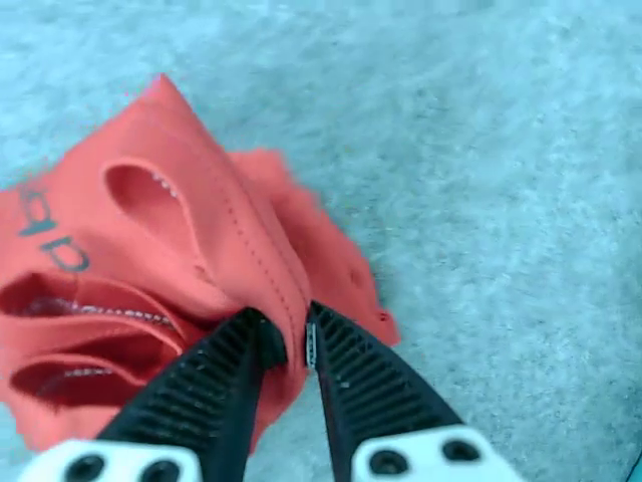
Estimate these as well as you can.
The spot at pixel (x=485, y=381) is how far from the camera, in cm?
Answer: approximately 24.7 centimetres
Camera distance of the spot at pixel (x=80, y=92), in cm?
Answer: approximately 21.4 centimetres
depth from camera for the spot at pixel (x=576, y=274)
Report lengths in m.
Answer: approximately 0.256 metres
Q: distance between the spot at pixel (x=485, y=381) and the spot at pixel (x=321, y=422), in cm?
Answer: approximately 9.1 centimetres
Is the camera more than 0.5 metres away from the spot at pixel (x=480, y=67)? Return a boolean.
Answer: false
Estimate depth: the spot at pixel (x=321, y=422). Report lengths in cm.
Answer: approximately 23.5 centimetres
